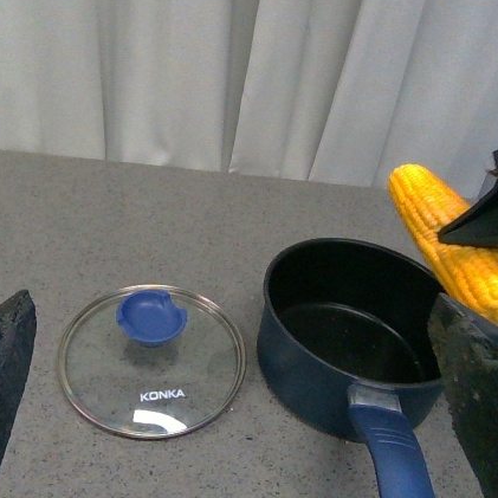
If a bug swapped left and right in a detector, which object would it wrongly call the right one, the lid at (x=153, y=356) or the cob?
the lid
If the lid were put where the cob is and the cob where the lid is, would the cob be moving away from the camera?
yes
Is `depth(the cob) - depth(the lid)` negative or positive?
negative
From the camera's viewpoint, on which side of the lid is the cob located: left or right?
right
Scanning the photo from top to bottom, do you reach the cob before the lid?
yes
